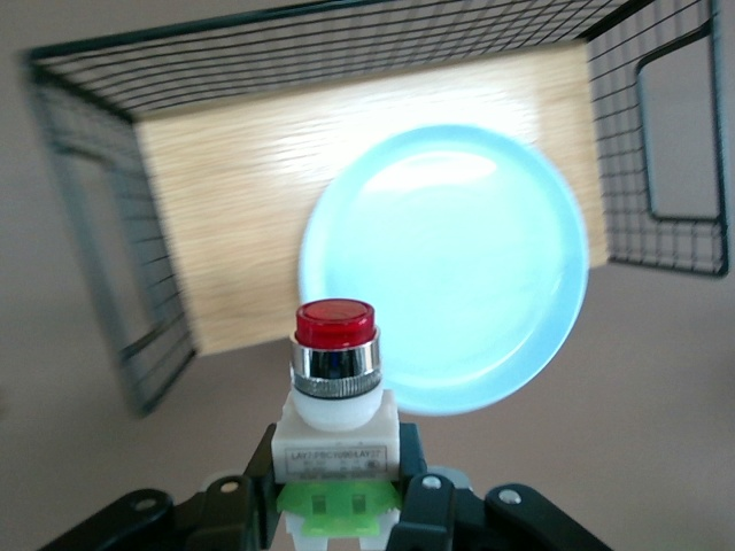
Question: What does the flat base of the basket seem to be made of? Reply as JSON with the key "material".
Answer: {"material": "wood"}

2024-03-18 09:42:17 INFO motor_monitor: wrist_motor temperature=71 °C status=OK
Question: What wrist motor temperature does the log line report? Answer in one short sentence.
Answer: The log line reports a wrist motor temperature of 71 °C.

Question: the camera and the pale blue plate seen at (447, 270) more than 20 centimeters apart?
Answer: yes

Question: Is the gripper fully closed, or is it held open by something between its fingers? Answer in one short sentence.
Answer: It is not fully closed, because its fingers are held apart by an object between them.

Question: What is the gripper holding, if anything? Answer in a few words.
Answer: A push-button switch

